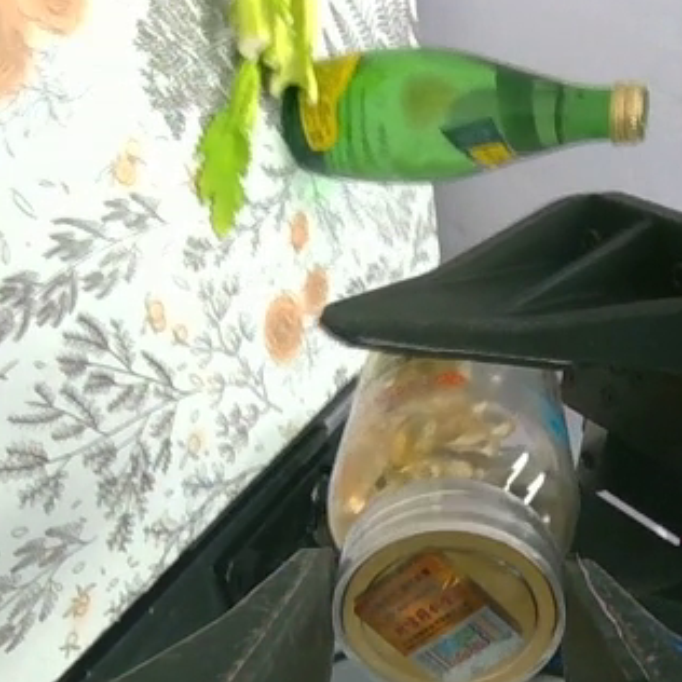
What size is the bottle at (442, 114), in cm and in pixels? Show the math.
True size ≈ 18.9 cm
Edges: (281, 114), (646, 114)
Size in pixels = 646 − 281 = 365 px
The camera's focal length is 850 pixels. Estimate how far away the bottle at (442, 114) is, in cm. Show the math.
Distance from the camera = focal length × true size ÷ size in pixels = 850 × 18.9 ÷ 365 = 44.0 cm
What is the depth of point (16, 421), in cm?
31.3
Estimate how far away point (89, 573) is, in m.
0.359
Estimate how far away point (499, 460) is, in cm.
15.4
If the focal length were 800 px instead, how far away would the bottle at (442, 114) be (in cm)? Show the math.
Distance from the camera = focal length × true size ÷ size in pixels = 800 × 18.9 ÷ 365 = 41.4 cm
